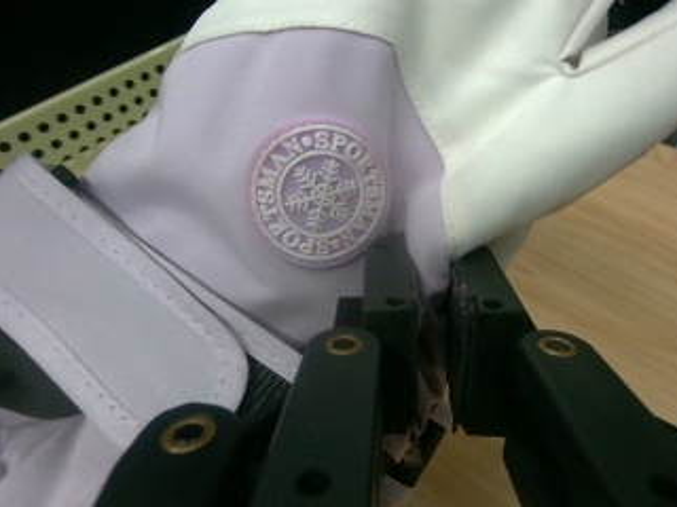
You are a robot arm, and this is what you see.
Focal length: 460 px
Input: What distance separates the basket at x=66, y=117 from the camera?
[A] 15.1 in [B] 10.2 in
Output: A
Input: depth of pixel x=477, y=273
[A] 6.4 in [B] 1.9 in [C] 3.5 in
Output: C
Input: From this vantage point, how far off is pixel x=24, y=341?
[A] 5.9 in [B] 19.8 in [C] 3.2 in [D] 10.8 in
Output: C
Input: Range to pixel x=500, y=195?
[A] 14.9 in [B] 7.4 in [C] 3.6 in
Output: C
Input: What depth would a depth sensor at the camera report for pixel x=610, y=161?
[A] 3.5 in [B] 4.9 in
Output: A
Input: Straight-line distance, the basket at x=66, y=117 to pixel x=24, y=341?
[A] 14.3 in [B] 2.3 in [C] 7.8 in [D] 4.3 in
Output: A
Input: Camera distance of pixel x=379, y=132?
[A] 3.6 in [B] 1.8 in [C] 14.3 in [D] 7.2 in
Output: A
